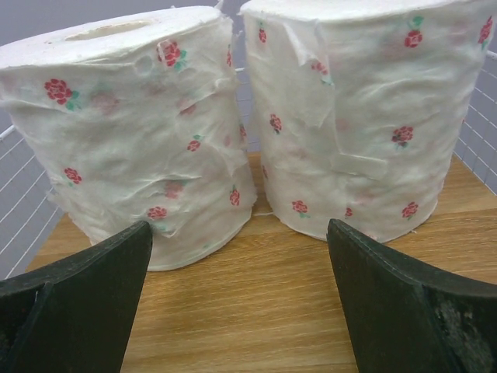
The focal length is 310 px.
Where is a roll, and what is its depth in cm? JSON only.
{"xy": [121, 104], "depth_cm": 11.3}
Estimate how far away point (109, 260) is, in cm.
10.4
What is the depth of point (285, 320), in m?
0.138
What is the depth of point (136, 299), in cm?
12.8
